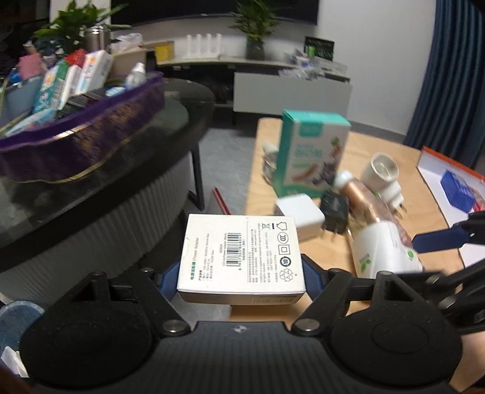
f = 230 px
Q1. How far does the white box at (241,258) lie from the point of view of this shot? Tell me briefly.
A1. It's roughly 0.130 meters from the lens.

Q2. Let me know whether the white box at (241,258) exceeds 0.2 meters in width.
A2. no

